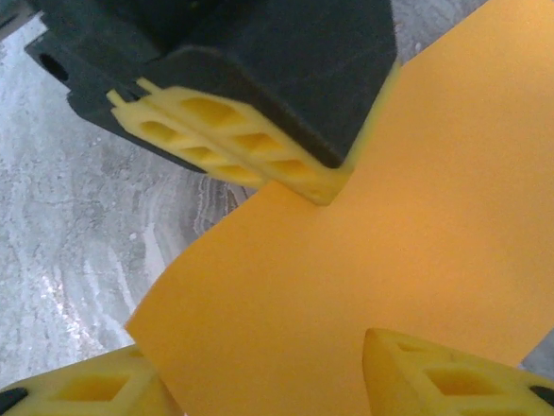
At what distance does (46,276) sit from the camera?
133 millimetres

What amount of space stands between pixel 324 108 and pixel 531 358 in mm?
123

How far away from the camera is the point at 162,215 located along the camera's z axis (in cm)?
13.7

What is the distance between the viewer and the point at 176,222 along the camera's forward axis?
13.6 centimetres

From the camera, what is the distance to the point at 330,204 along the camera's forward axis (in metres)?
0.104

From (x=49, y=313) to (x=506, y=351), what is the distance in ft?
0.505

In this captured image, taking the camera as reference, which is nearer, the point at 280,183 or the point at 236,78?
the point at 236,78

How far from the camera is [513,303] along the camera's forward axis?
11.6 centimetres

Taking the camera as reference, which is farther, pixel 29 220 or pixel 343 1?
pixel 29 220

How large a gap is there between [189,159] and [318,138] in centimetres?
4.1

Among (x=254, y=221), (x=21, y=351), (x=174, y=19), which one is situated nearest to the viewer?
(x=174, y=19)

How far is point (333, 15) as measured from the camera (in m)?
0.064

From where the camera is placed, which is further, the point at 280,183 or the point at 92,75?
the point at 280,183

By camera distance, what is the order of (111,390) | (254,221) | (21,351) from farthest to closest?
(21,351) > (254,221) > (111,390)

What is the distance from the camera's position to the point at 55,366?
0.418ft

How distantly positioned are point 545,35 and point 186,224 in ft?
0.502

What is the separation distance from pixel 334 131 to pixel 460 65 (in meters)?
0.094

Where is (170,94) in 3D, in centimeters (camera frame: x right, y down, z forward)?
(-1.8, -1.9, 6.0)

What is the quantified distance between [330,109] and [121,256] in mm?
102

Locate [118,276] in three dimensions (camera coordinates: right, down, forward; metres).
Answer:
(-0.058, 0.025, 0.133)

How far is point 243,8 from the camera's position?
50mm

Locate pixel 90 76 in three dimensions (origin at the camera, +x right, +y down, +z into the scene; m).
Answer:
(-0.034, -0.024, 0.066)

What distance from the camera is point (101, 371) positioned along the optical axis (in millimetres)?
71
